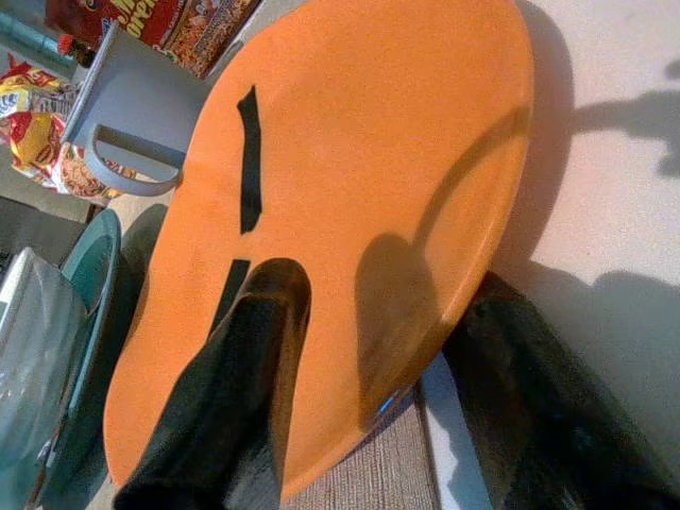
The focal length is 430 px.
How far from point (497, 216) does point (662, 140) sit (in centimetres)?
3.7

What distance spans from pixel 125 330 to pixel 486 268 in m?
0.236

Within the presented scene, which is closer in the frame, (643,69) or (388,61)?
(643,69)

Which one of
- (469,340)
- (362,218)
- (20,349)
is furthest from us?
(20,349)

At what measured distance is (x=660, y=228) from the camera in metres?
0.081

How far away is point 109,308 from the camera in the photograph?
251 mm

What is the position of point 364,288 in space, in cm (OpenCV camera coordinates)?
(0.6, 1.0, 11.8)

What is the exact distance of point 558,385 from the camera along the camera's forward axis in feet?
0.205

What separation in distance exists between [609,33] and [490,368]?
8.4 cm

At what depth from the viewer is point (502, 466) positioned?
0.227ft

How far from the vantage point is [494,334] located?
71 mm

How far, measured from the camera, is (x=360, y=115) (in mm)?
148

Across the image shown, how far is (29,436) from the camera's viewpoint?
0.252 meters

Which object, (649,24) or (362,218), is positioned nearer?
(649,24)

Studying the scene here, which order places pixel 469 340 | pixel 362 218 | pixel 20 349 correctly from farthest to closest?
pixel 20 349, pixel 362 218, pixel 469 340

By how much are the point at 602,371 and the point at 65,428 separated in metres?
0.260

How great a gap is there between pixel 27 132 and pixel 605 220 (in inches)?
19.56

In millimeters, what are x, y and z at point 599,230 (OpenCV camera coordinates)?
(53, -4, 88)

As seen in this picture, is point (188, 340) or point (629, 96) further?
point (188, 340)

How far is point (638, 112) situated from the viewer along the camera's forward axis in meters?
0.090

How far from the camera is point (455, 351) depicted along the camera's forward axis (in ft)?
0.271

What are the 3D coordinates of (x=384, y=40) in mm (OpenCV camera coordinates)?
(15, -72, 148)

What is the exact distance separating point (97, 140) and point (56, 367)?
0.141 meters
